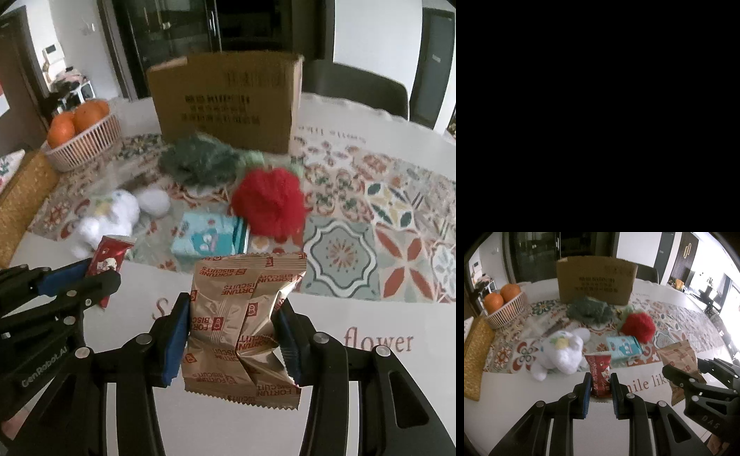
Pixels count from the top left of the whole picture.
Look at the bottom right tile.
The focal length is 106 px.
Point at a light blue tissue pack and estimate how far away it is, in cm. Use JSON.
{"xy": [623, 349], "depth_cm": 20.9}
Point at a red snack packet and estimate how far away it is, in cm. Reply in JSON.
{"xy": [599, 370], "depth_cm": 11.7}
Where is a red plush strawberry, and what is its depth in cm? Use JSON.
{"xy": [638, 326], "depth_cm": 22.0}
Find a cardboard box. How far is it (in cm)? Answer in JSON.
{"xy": [597, 281], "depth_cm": 26.8}
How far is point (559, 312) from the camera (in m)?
0.30
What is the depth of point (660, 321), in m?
0.32
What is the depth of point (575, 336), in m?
0.17
